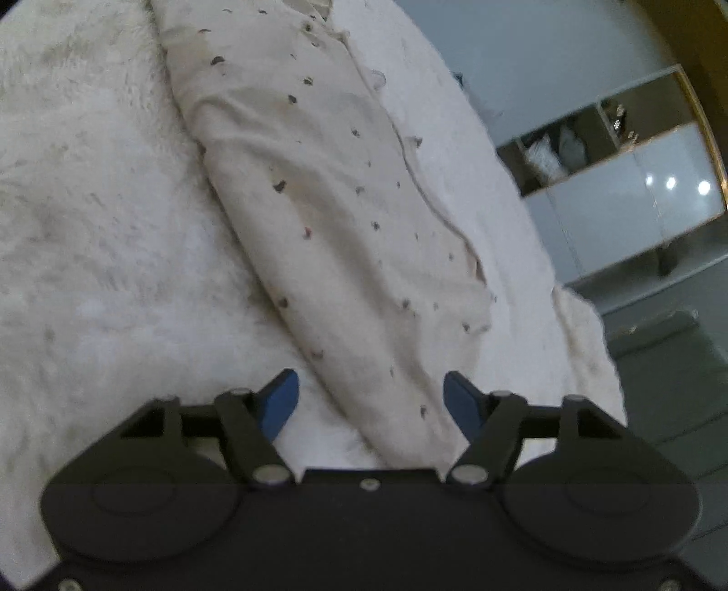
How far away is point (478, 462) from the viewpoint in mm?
62

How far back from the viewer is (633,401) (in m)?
1.173

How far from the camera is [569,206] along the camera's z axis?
1.740 metres

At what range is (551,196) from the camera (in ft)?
5.810

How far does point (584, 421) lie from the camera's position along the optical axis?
0.078 metres

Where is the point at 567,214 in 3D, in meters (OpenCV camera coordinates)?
(1.195, -0.585, 1.762)

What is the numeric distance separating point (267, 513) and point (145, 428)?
0.177 feet

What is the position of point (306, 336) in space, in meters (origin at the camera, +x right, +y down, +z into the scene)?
(-0.031, 0.012, 0.159)

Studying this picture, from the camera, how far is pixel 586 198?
1.674 m

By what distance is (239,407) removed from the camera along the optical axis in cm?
8.6

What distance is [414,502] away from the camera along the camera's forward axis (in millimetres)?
50

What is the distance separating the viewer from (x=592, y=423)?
0.250 ft

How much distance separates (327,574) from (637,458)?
65 millimetres

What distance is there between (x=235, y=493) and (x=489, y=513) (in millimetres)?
43

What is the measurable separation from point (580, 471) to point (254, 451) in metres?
0.067

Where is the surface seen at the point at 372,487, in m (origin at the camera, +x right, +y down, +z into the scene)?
(0.000, 0.033, 0.056)

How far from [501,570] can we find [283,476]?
0.138 feet

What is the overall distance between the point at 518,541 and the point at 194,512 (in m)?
0.051
